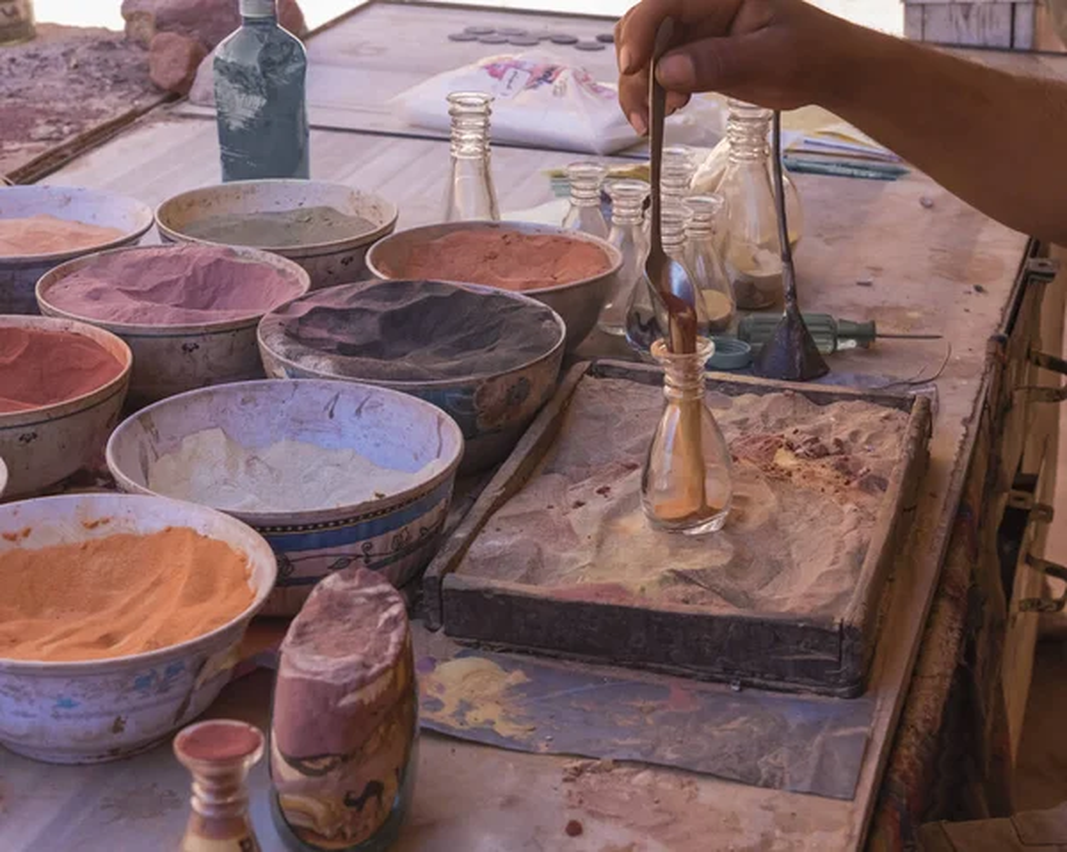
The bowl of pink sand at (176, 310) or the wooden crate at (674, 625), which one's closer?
the wooden crate
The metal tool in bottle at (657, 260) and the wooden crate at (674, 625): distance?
about 0.27 m
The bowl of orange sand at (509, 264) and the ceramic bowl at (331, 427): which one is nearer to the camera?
the ceramic bowl
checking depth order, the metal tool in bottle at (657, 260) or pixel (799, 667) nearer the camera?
pixel (799, 667)
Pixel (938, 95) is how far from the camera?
about 1.40 m
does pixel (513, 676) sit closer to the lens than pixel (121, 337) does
yep
